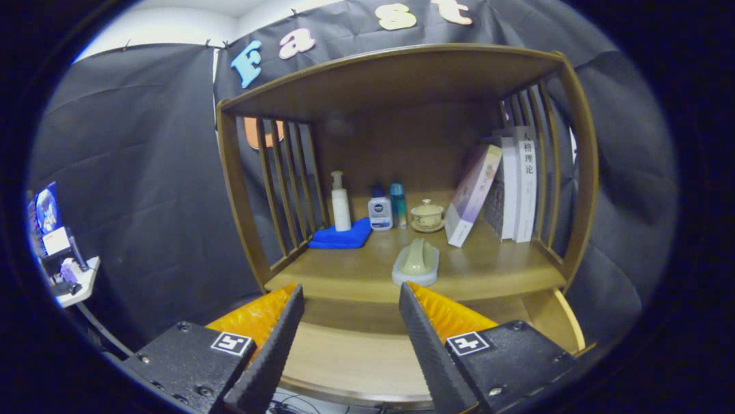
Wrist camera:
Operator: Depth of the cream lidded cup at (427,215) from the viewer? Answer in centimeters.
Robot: Looks like 51.3 centimetres.
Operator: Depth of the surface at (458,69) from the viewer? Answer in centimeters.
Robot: Looks like 25.0 centimetres.
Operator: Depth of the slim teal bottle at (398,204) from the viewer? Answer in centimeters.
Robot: Looks like 57.6 centimetres.
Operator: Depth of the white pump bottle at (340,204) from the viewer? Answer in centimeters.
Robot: Looks like 59.4 centimetres.
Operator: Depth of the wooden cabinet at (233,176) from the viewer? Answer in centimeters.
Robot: Looks like 31.4 centimetres.
